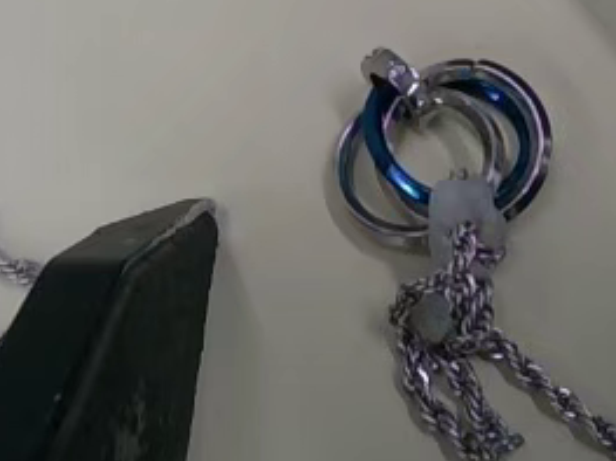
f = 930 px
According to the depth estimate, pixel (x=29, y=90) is 11.8 centimetres from the camera.
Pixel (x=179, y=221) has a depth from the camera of 9.8 centimetres.
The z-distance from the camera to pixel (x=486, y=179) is 10.6 centimetres.
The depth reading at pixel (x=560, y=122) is 11.0 centimetres.
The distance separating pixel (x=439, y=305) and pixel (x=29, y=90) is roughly 5.8 centimetres.
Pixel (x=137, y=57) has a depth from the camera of 11.9 centimetres.
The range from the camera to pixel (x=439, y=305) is 9.9 centimetres.
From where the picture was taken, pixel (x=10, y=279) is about 10.8 centimetres away.
